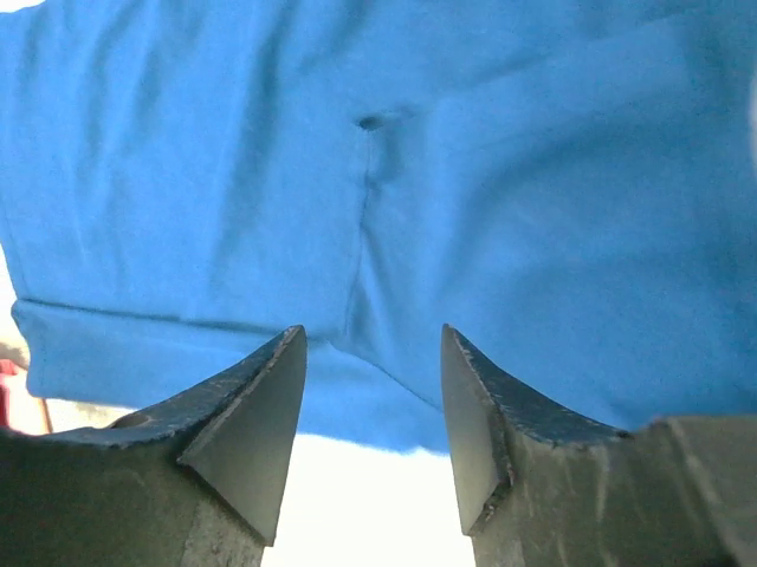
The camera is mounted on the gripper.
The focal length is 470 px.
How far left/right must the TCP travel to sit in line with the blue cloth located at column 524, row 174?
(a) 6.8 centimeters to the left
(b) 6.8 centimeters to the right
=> (b) 6.8 centimeters to the right
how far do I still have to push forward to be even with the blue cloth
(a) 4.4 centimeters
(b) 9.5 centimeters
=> (b) 9.5 centimeters
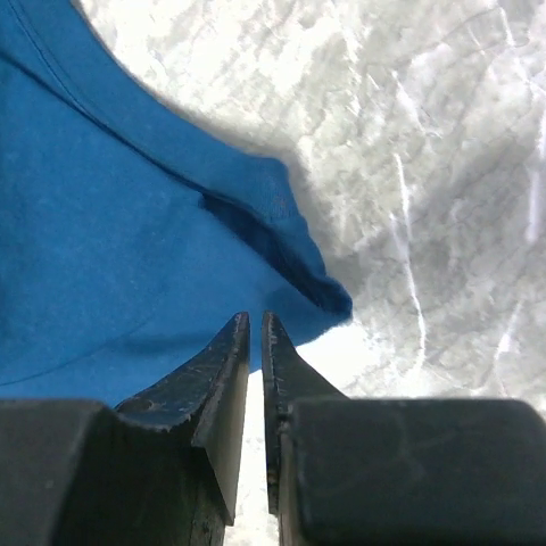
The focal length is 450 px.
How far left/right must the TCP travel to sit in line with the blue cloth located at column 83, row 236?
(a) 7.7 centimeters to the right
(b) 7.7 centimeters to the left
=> (b) 7.7 centimeters to the left
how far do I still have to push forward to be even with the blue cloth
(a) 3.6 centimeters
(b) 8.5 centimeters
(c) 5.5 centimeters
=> (c) 5.5 centimeters
